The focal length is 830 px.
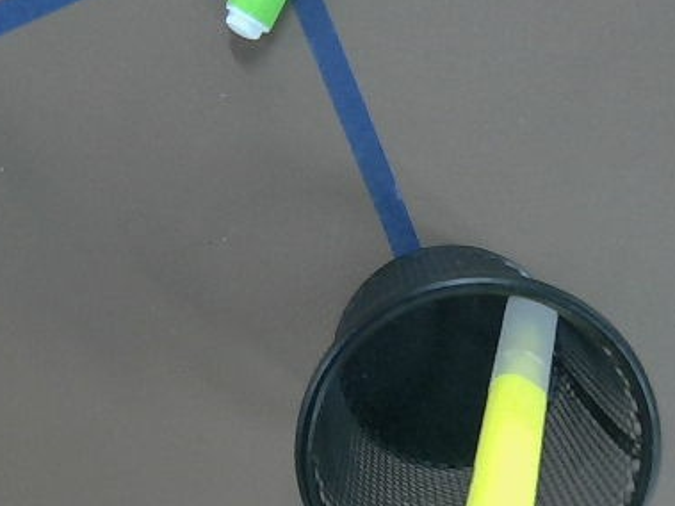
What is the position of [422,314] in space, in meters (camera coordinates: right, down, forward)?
(0.029, 0.021, 0.282)

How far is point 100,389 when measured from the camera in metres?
0.300

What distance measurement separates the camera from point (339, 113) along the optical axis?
0.285m

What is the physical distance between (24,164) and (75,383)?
0.078m

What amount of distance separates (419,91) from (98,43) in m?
0.107

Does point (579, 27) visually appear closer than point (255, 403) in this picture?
Yes

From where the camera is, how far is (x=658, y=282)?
0.286 metres

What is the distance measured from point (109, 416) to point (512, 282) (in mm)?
169

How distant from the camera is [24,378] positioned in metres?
0.301

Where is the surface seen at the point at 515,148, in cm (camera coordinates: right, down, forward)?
(6.1, -3.6, 28.3)

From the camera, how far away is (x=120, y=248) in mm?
294

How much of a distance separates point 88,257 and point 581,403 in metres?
0.174

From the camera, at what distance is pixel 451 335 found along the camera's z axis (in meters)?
0.283

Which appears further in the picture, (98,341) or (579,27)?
(98,341)

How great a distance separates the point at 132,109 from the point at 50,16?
0.127 feet

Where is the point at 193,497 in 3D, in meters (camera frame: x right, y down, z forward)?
(-0.053, 0.090, 0.304)

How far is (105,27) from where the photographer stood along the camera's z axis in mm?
285

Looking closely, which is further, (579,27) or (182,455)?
(182,455)

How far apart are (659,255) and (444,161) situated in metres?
0.083

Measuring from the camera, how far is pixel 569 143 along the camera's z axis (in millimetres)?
282

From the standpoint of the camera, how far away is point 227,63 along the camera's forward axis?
0.284 metres
